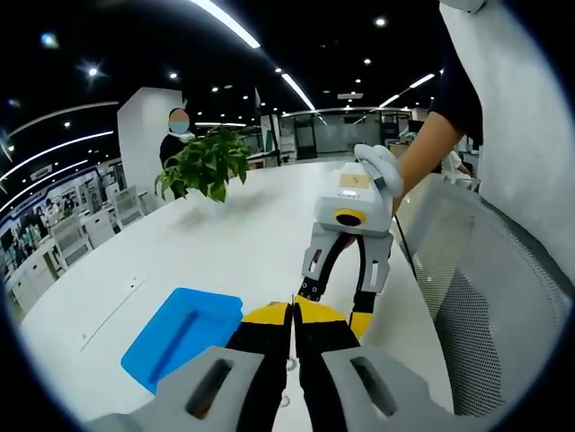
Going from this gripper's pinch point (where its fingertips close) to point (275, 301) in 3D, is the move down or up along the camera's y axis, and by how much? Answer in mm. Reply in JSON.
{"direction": "down", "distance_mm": 76}

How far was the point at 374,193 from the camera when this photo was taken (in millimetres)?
141

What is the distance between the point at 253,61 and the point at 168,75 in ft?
5.413

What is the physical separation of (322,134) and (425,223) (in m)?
5.502

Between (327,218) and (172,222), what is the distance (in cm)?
76.7

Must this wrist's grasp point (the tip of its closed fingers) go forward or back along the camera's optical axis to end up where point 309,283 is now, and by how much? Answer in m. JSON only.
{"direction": "forward", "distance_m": 0.081}

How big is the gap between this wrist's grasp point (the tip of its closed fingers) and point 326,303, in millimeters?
171

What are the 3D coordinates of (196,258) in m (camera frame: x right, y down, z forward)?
(-0.238, 0.105, 0.423)

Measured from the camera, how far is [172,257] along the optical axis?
17.14 inches

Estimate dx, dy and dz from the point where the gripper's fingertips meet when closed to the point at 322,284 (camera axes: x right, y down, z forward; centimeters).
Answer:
(3.0, 1.6, 8.0)

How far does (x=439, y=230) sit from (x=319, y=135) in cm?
552.8

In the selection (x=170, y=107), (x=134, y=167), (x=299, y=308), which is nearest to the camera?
(x=299, y=308)

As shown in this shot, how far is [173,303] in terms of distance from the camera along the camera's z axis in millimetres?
226

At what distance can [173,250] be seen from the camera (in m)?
0.472

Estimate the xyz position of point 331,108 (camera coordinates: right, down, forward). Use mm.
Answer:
(1191, -3190, 4873)

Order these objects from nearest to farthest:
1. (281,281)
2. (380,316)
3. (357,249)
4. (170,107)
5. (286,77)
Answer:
1. (380,316)
2. (281,281)
3. (357,249)
4. (170,107)
5. (286,77)

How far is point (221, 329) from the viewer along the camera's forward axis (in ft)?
0.742

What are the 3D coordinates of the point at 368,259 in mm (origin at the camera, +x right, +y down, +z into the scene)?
(79, 44, 180)

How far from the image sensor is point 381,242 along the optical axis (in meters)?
0.181

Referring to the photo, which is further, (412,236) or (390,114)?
(390,114)

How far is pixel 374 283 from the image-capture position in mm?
170

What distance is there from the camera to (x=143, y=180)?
236.6 centimetres

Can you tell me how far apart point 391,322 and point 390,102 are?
6.350 metres

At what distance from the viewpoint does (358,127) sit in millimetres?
4980

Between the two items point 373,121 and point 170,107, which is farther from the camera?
point 373,121

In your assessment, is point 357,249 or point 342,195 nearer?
point 342,195

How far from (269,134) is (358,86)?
4203 millimetres
